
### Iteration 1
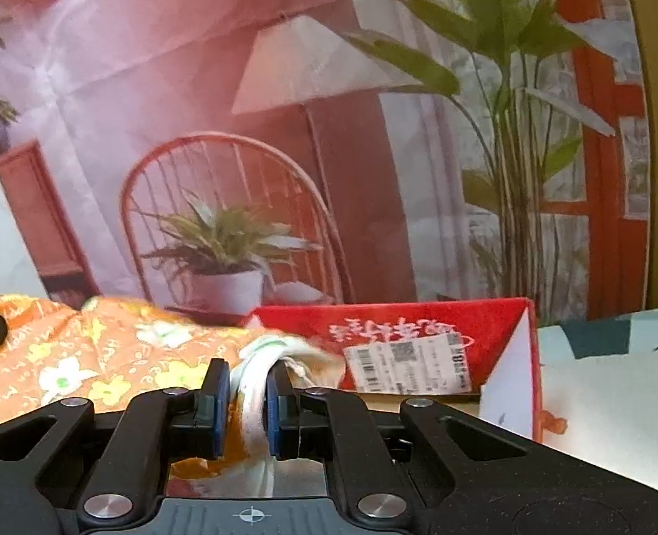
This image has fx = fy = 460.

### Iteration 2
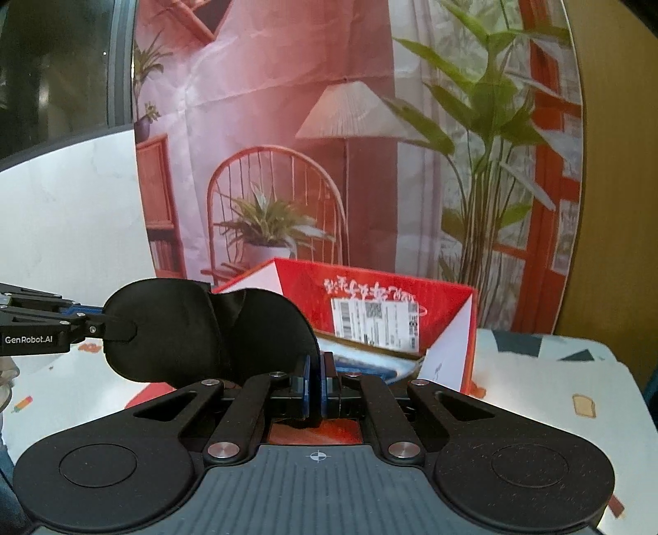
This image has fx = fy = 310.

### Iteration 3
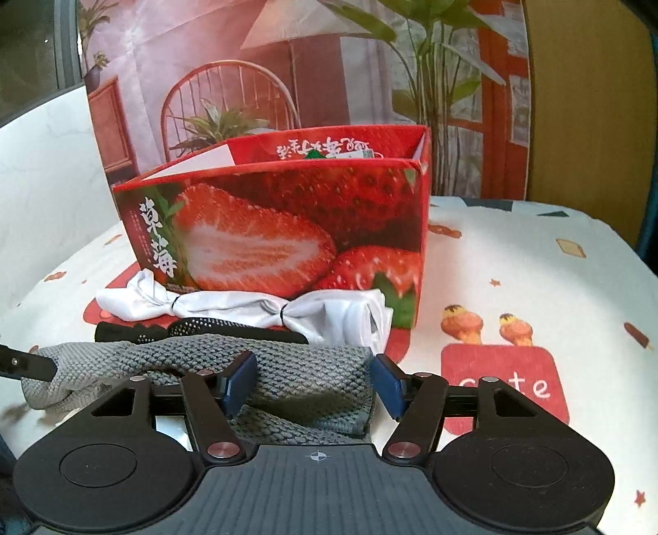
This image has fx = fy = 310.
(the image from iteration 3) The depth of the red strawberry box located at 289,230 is 22.2 centimeters.
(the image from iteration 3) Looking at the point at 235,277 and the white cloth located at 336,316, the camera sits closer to the white cloth located at 336,316.
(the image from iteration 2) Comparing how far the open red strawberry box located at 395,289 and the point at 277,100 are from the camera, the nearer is the open red strawberry box located at 395,289.
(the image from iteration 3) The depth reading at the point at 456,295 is 26.6 centimeters.
